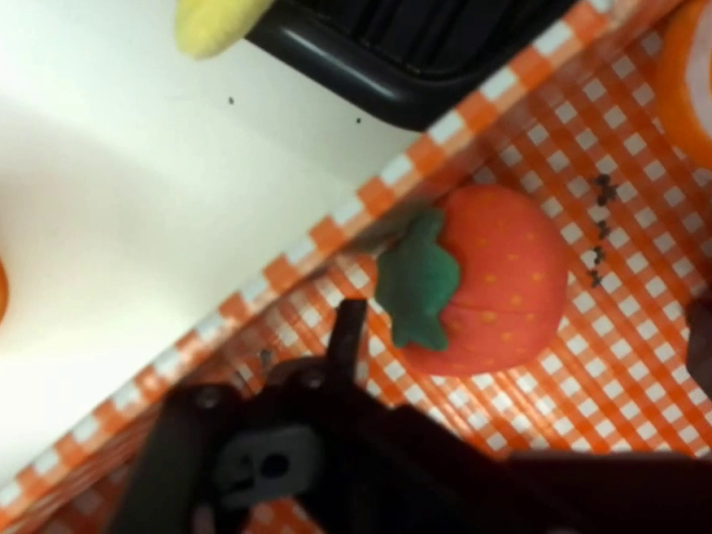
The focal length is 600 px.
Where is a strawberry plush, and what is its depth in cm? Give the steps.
Location: (472, 280)
Edge pixels: (378, 280), (566, 280)
Span in pixels = 566 - 378 = 188 px
Physical span ≈ 4.8 cm
Distance from the camera = focal length · physical span / span in pixels = 600 · 4.8 / 188 = 15.3 cm
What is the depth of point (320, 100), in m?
0.193
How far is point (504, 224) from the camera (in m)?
0.145
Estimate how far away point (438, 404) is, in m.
0.205
